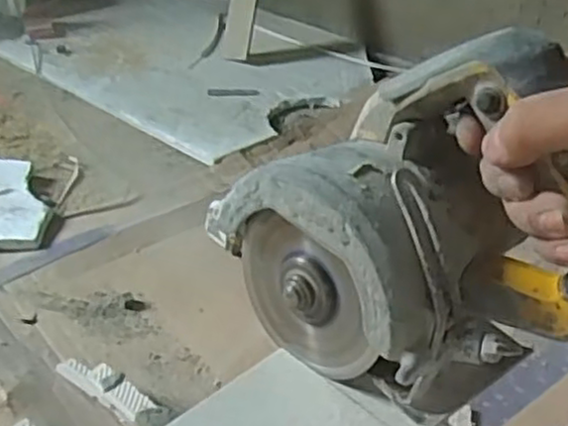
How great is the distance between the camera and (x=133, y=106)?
1.379 metres

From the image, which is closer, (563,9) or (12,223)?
(12,223)

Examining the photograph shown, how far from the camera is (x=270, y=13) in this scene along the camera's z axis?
177.2 cm

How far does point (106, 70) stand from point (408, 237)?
133.1 cm

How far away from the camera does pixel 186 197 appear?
3.777ft

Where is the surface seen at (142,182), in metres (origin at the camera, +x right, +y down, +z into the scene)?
(-0.231, -0.049, 1.195)

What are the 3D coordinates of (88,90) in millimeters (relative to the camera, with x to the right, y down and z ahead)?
(-388, -244, 1459)

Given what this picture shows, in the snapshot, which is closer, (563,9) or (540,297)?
(540,297)

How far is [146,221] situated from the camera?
42.63 inches

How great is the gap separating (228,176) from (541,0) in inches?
26.54

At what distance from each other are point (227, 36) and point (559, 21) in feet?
2.362

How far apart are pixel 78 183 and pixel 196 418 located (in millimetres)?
909

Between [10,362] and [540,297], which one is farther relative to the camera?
[10,362]

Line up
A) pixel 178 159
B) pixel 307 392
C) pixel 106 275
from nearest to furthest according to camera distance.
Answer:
1. pixel 307 392
2. pixel 106 275
3. pixel 178 159

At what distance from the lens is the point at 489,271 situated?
1.116 ft

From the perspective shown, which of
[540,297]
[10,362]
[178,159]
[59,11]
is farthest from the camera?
[59,11]

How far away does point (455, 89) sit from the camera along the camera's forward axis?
1.043 ft

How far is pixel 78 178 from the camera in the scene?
1.204 m

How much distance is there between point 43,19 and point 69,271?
3.104 ft

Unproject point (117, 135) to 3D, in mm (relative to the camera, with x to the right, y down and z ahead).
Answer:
(-304, -142, 1340)

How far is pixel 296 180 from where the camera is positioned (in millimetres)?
324

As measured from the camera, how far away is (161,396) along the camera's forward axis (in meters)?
0.829

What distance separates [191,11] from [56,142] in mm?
709
